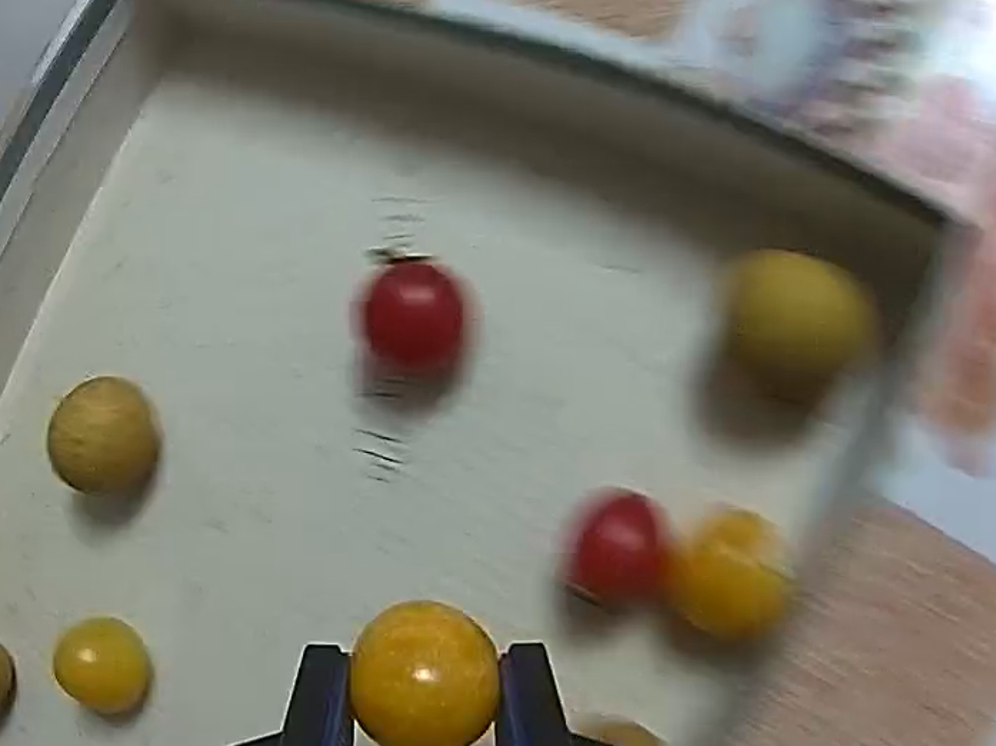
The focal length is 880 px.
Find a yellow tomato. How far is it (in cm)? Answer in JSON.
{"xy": [423, 676], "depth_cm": 11.3}
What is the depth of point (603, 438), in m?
0.167
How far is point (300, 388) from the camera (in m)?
0.192
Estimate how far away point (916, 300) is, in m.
0.145
